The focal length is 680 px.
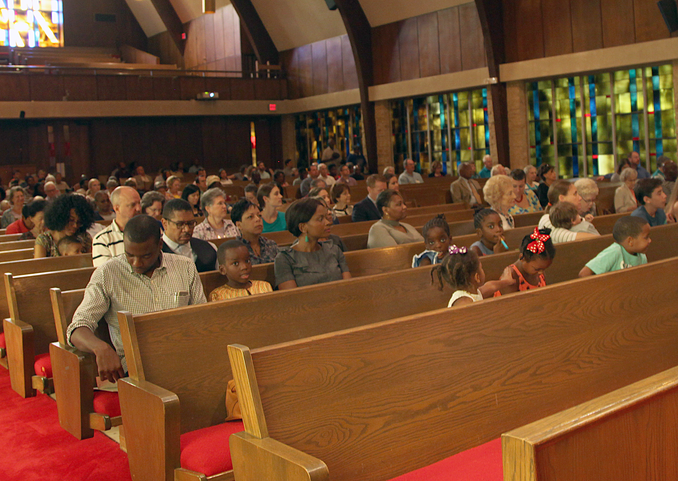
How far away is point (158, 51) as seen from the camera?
21.9m

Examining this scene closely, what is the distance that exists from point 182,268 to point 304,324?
689 millimetres

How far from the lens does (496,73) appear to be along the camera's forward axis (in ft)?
42.2

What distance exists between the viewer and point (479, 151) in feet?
46.9

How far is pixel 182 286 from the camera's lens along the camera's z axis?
10.4 ft

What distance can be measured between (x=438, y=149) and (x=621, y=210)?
828cm

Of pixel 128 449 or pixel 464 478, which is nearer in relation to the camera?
pixel 464 478

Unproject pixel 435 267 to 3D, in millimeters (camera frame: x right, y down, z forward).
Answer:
(451, 124, 3195)

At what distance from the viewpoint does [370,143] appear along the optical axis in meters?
15.7

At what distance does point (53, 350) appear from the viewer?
3320 mm

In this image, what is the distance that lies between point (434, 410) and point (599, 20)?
11.1 metres

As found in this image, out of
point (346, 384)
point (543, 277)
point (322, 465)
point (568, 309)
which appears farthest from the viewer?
point (543, 277)

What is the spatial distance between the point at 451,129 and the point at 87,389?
497 inches

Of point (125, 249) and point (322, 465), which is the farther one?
point (125, 249)

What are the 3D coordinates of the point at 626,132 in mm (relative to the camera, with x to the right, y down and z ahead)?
(5024, -1889, 11930)

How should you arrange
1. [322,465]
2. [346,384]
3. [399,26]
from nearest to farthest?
[322,465] → [346,384] → [399,26]

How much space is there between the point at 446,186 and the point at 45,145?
1077 centimetres

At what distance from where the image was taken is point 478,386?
232cm

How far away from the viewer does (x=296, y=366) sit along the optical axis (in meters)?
2.01

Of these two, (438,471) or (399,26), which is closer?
(438,471)

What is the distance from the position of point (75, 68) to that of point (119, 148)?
7.86 ft

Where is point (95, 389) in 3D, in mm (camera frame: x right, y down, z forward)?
(-1135, 697, 3191)

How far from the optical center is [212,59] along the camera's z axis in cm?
1950
